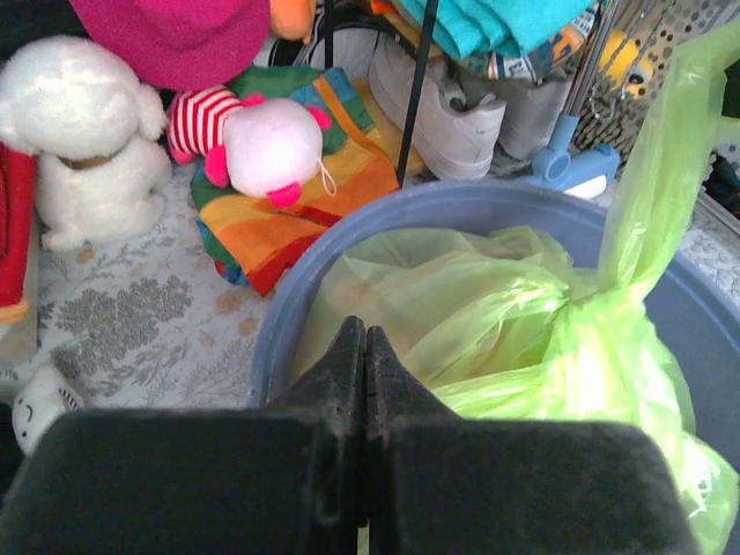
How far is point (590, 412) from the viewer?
0.159 meters

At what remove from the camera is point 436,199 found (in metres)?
0.252

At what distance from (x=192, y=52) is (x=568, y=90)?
41.7 centimetres

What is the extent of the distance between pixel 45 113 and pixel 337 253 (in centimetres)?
37.3

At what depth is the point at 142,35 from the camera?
0.439 meters

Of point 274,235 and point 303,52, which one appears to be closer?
point 274,235

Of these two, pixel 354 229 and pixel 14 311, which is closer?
pixel 354 229

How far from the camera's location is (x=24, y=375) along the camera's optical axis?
1.458 ft

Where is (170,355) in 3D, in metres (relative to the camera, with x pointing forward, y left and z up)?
(0.483, 0.215, -0.076)

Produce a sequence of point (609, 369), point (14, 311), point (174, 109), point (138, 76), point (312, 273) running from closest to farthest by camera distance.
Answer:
point (609, 369) → point (312, 273) → point (14, 311) → point (138, 76) → point (174, 109)

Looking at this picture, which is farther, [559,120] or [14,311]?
[559,120]

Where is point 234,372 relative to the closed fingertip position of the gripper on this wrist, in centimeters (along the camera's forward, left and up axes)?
(32.8, 14.3, -7.8)

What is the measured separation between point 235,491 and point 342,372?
68mm

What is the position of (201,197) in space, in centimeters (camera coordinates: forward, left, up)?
(53.9, 20.2, 10.6)

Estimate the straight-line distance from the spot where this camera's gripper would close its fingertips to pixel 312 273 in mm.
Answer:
77

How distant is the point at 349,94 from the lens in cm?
61.0

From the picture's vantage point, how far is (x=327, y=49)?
0.617m

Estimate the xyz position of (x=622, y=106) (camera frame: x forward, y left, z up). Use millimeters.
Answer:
(638, -362, 256)

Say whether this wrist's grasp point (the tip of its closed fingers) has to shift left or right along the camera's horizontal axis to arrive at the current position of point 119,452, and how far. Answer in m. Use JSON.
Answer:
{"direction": "left", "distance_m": 0.017}

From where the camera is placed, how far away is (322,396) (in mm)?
86

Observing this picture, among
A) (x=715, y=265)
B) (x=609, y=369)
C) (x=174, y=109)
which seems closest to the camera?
(x=609, y=369)

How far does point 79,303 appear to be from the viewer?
50.4 centimetres

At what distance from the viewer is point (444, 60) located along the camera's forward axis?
0.533 m

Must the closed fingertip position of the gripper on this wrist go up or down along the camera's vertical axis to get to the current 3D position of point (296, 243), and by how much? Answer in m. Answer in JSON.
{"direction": "up", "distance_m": 0.061}

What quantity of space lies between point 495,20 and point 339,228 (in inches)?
11.91

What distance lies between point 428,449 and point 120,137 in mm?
532

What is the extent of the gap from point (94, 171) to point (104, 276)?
122 mm
